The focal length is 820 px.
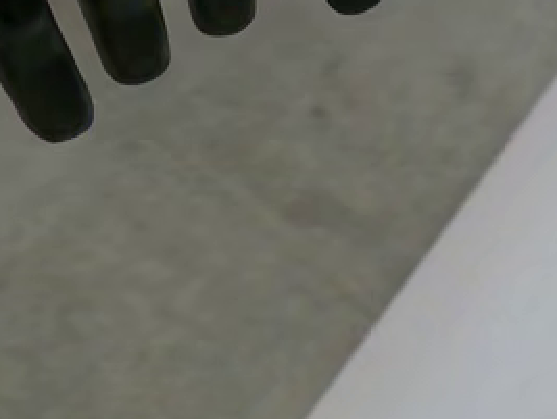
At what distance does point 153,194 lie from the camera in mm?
679

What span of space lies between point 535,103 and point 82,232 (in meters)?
0.42

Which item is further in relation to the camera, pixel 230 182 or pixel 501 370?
pixel 230 182

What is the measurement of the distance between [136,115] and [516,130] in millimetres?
337

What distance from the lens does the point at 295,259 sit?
698 mm

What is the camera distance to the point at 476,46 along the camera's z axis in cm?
74.7

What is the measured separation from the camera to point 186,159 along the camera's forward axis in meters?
0.69

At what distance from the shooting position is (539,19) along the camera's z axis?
0.76 metres

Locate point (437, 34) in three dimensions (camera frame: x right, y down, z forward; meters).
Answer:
(0.142, -0.155, 0.741)

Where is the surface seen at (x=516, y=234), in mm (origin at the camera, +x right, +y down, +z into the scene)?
(164, 17, 554)

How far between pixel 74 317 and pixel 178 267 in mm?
90

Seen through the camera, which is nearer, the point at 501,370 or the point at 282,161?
the point at 501,370

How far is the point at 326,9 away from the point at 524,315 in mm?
366

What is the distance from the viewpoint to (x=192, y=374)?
2.208ft

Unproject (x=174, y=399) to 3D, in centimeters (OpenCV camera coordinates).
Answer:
(-8.4, 15.5, 66.8)

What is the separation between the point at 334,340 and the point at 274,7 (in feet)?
0.93

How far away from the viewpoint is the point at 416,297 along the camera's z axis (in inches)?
25.81

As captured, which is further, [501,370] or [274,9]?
[274,9]

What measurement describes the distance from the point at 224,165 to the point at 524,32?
1.005 feet

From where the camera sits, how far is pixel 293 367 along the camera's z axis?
68.9 cm

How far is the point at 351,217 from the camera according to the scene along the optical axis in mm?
711
